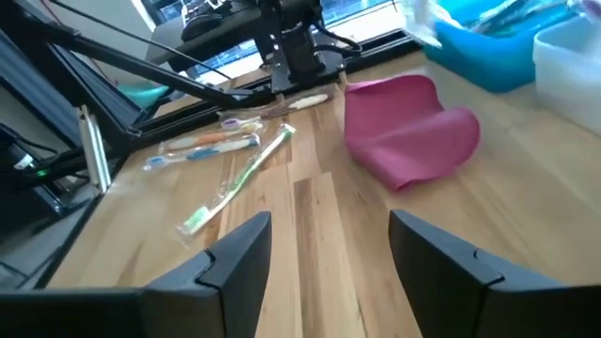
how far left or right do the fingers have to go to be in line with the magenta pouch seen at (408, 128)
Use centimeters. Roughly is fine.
Best guess: 9 centimeters right.
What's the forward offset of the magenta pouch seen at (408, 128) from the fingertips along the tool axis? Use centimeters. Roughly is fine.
Close to 21 centimeters.
